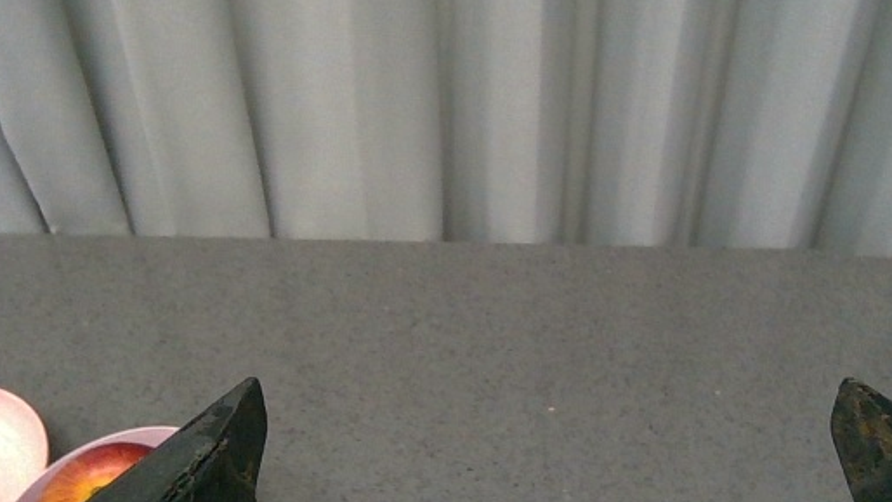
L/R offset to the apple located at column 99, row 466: 21.5 cm to the left
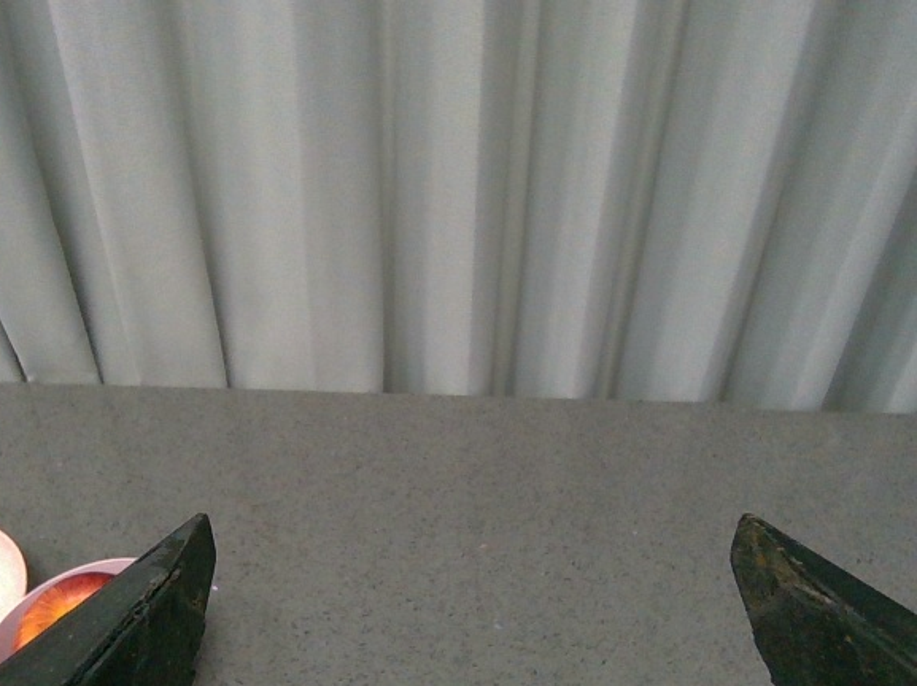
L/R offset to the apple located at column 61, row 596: 22.3 cm to the left
